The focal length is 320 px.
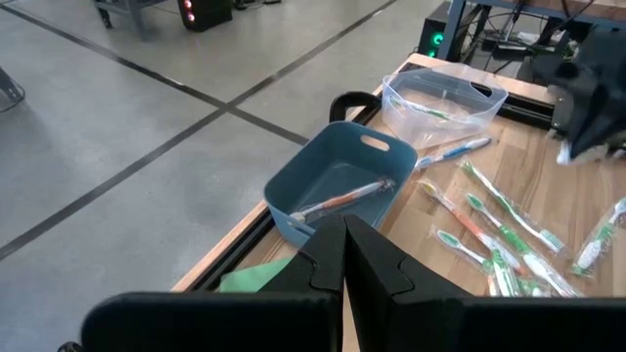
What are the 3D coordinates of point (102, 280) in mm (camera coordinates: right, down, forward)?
(-860, 410, 1268)

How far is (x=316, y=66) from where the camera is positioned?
262.4 centimetres

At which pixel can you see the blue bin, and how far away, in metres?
(292, 191), 0.448 metres

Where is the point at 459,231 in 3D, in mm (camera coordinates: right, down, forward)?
(203, 74, 444)

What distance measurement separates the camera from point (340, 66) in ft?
8.622

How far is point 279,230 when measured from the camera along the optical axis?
1.442 ft

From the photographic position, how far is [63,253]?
4.435 ft

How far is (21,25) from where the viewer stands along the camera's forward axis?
121.33 inches

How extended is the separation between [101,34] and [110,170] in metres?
2.074

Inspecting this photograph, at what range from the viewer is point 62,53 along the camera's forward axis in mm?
2702

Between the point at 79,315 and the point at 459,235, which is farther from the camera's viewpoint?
the point at 79,315

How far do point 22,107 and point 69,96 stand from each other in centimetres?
28.1

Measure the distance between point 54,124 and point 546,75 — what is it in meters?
2.543

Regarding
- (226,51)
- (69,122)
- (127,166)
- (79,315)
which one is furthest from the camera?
(226,51)

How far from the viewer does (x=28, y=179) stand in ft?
5.442

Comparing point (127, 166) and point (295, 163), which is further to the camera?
point (127, 166)

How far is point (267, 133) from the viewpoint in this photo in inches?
77.45

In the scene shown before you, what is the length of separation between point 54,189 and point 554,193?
205.0cm

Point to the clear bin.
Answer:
[469,110]
